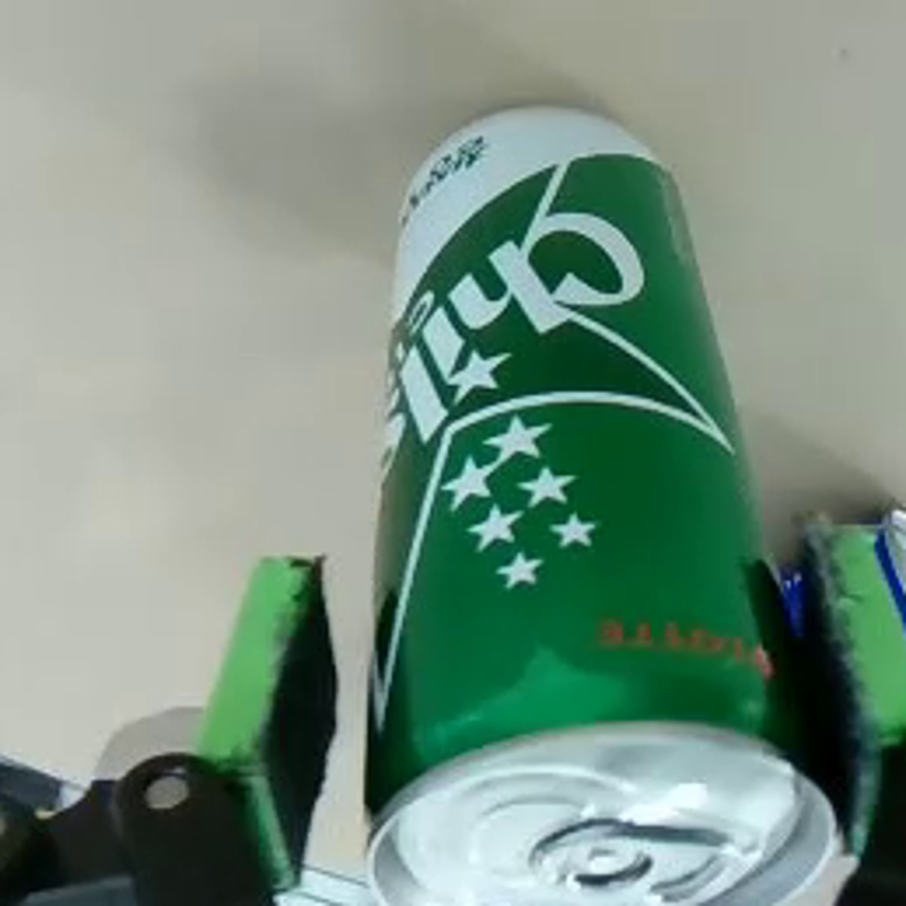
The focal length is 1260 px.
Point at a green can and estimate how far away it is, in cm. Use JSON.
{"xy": [589, 788], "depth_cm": 10.9}
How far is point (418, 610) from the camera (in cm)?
12.4
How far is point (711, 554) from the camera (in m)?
0.126
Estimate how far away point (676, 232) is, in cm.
18.9
